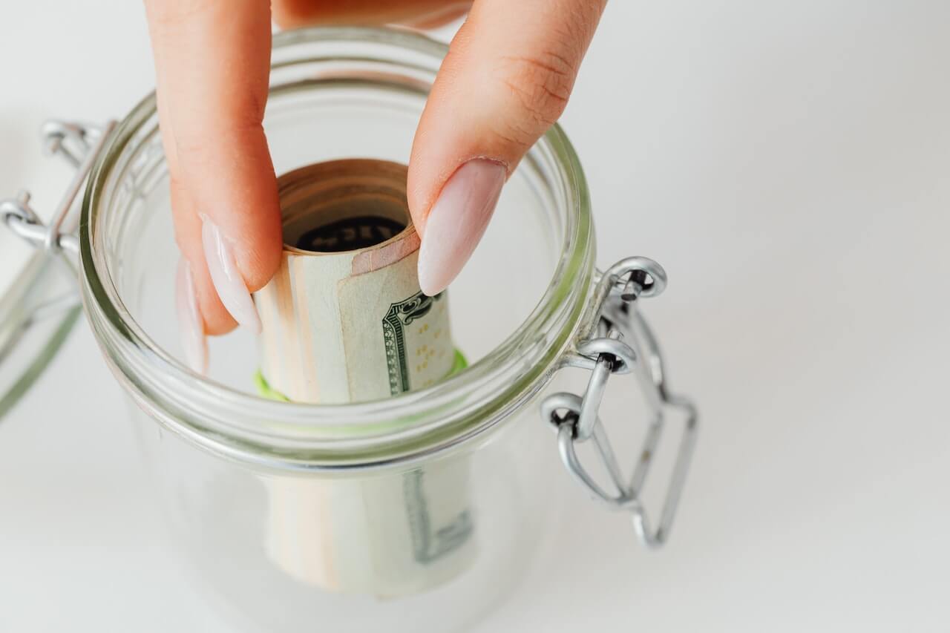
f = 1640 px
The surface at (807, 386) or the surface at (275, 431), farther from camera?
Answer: The surface at (807, 386).
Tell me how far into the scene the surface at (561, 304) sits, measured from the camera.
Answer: Around 0.282 m.
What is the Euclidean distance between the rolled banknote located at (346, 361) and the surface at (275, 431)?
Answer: Around 0.020 m.
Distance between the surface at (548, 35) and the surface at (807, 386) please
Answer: Around 0.142 m.
